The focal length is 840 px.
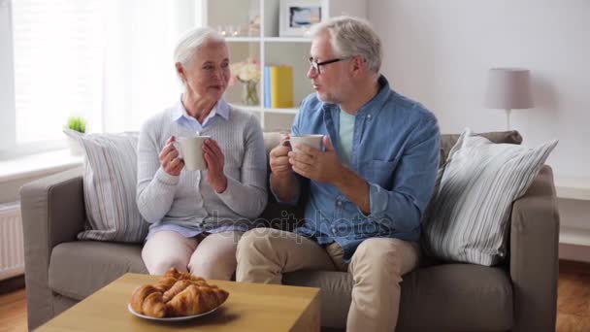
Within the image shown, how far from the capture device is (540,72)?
410cm

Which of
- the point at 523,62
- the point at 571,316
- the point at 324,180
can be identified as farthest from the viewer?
the point at 523,62

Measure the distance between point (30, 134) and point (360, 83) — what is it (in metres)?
2.20

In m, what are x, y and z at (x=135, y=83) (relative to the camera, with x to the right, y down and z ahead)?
(-0.82, -0.43, 4.35)

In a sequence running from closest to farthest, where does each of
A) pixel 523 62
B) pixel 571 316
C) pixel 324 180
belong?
1. pixel 324 180
2. pixel 571 316
3. pixel 523 62

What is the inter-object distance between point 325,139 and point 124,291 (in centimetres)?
74

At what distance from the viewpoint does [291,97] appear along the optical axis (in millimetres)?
4488

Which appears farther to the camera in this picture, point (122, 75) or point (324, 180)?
point (122, 75)

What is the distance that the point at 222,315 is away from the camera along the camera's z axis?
1.95m

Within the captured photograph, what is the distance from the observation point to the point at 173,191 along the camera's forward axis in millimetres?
2693

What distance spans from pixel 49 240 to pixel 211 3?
2004 mm

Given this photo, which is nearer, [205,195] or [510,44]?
[205,195]

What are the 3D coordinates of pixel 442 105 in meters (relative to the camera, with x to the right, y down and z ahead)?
(0.76, -0.31, 4.37)

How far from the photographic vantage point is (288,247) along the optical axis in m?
2.55

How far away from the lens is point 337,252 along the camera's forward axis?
8.66 ft

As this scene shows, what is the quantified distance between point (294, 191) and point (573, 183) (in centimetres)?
168

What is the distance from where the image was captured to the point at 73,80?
438 cm

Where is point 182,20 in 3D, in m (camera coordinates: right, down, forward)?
(-0.60, -0.78, 4.53)

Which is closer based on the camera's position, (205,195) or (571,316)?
(205,195)

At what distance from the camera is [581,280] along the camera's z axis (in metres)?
3.93

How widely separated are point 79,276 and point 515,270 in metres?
1.40

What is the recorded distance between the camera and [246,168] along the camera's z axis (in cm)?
279

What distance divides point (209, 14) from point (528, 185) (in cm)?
239
